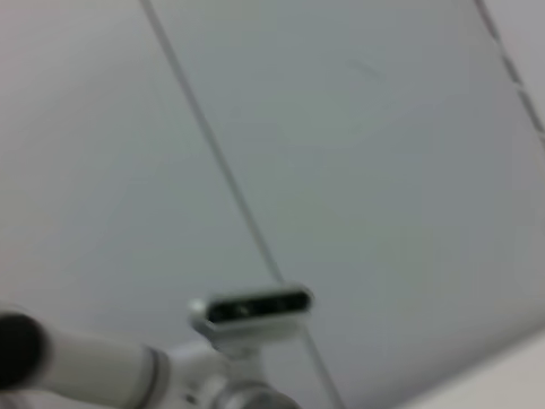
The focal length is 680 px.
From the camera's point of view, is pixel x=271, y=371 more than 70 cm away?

Yes.

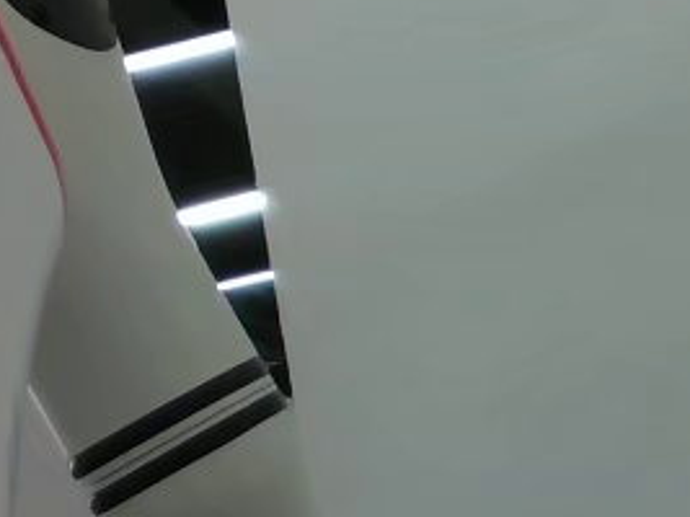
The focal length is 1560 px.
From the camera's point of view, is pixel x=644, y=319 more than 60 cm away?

Yes.

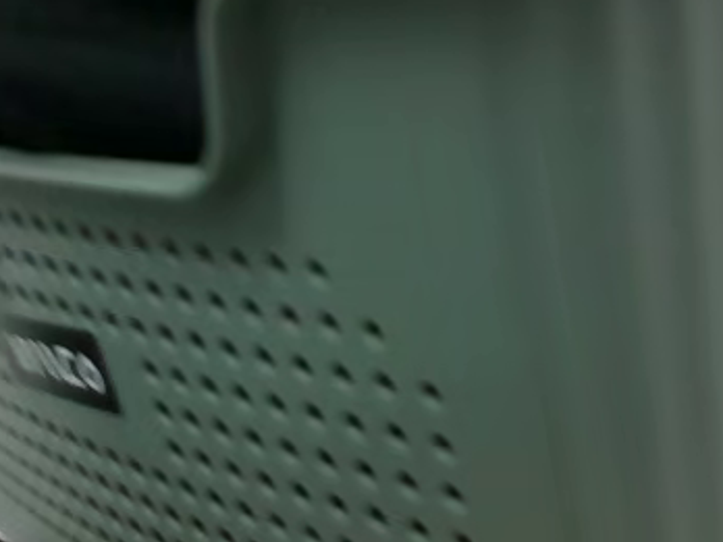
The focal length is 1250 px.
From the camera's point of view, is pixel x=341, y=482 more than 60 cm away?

No.

